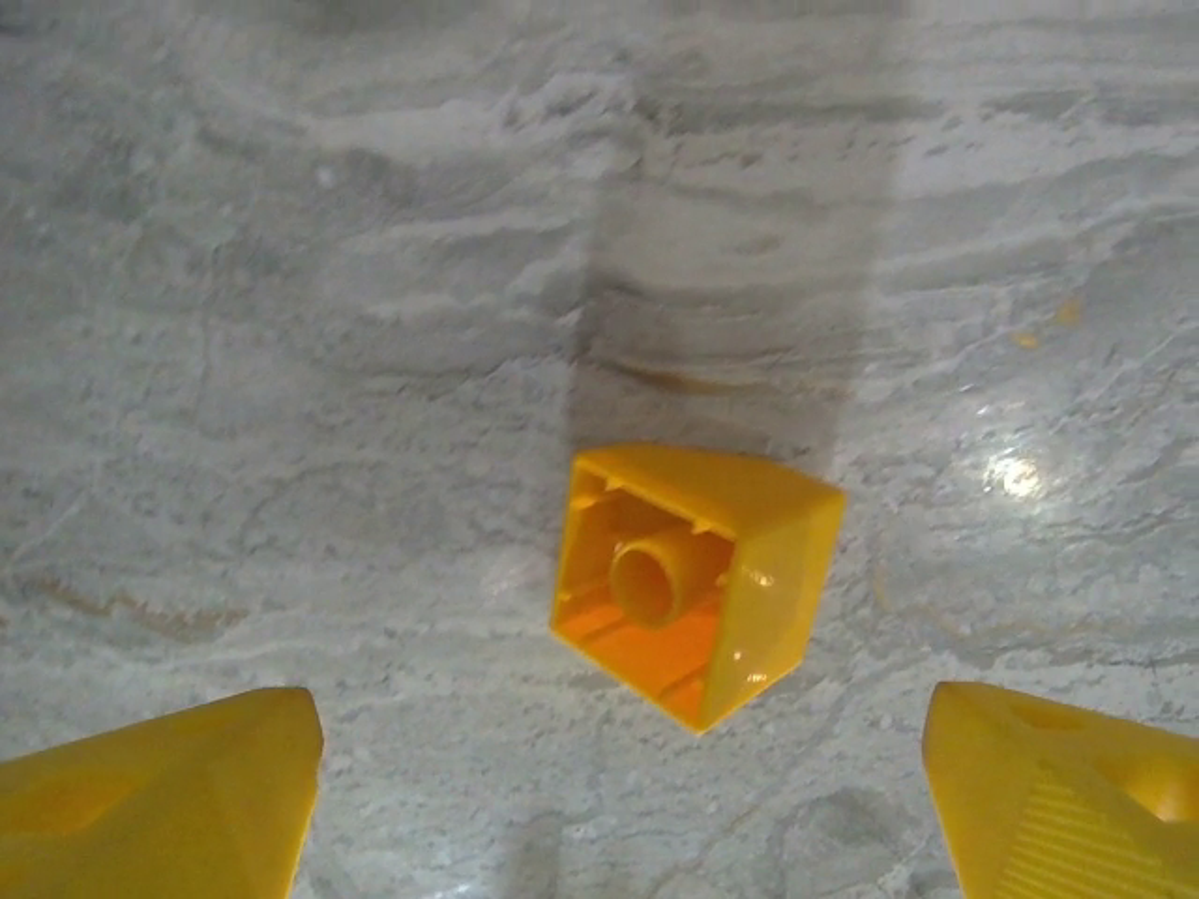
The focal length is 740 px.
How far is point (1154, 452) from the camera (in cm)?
12.7
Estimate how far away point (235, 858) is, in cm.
7.4
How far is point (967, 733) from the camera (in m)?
0.082
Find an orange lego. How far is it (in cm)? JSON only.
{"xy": [697, 553], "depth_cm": 10.3}
